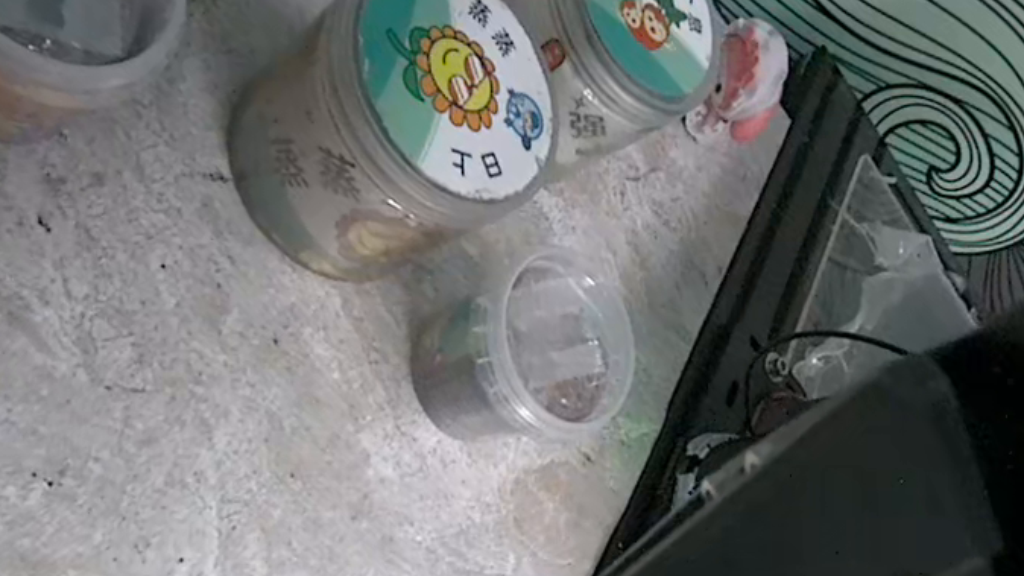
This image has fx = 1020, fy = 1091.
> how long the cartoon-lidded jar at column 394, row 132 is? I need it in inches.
4.4 inches
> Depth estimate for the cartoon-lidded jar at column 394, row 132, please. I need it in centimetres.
31.2 centimetres
